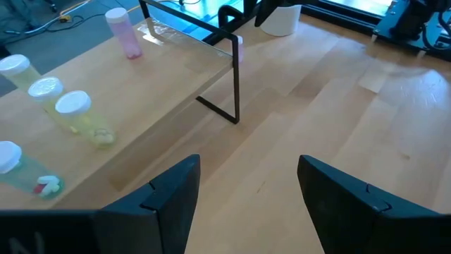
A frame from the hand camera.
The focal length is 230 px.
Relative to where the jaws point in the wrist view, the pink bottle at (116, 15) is 9.3 cm up.
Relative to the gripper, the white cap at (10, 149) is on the left.
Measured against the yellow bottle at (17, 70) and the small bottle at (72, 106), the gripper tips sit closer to the small bottle.
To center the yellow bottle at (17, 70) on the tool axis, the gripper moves 22.9 cm to the left and 3.3 cm up.
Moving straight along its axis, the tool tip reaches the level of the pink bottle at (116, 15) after 22.1 cm.
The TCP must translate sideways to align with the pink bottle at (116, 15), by 15.2 cm to the left.
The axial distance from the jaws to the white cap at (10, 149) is 6.1 cm.
